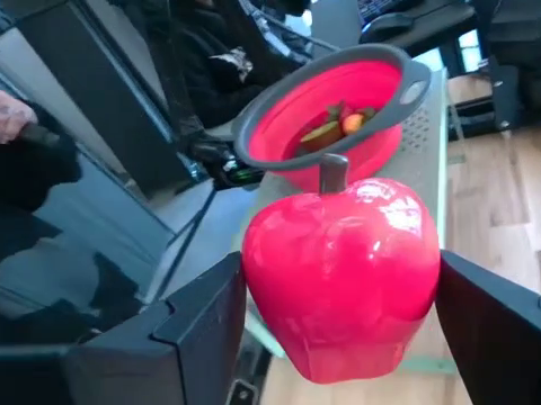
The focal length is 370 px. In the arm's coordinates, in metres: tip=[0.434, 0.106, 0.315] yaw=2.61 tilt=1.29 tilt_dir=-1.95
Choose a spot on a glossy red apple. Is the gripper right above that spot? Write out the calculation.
Glossy red apple: pixel (339, 276)
Going straight down, the gripper lands at: (345, 264)
Gap right in the image ≈ 0.005 m
Gap up in the image ≈ -0.018 m
Image right, in the arm's axes = (cos(yaw), sin(yaw)) = (cos(2.61), sin(2.61)) = (-0.862, 0.507)
Image up, in the arm's axes = (-sin(yaw), cos(yaw)) = (-0.507, -0.862)
Move = gap right * image right + gap up * image up = 0.005 * (-0.862, 0.507) + (-0.018) * (-0.507, -0.862) = (0.005, 0.018) m
New position = tip + move = (0.434, 0.106) + (0.005, 0.018) = (0.439, 0.124) m
Length of the move = sqrt(0.005^2 + 0.018^2) = 0.019 m
Lined up (within 0.02 m)? 0.019 < 0.02, so yes
